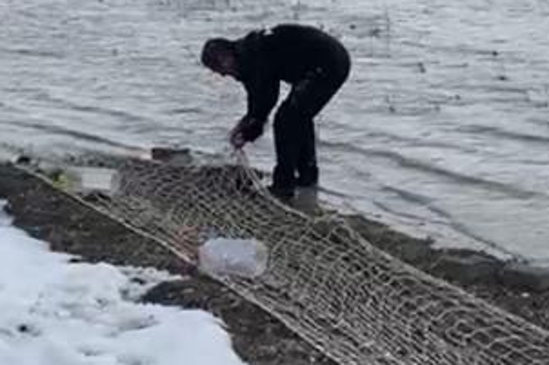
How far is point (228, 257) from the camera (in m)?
6.480
